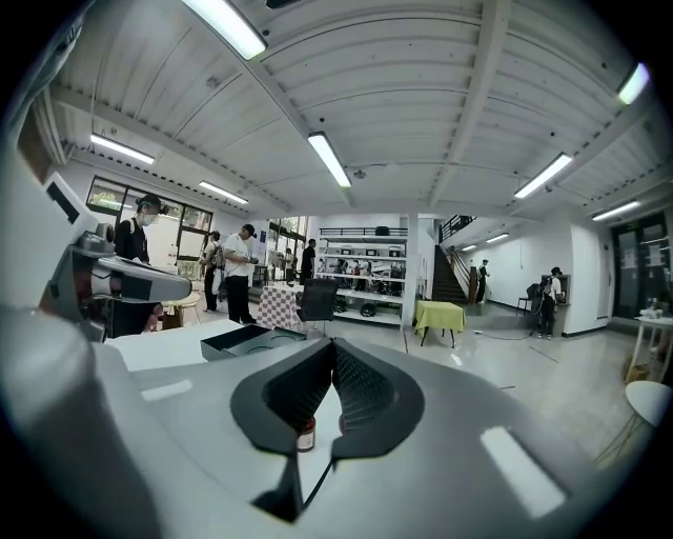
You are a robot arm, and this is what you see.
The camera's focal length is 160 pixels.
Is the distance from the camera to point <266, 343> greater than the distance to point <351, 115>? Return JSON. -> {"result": false}
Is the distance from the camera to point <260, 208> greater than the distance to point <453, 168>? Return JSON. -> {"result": true}
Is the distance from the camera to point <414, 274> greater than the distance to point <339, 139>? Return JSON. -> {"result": true}
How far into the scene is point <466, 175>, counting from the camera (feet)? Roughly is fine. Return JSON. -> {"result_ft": 7}
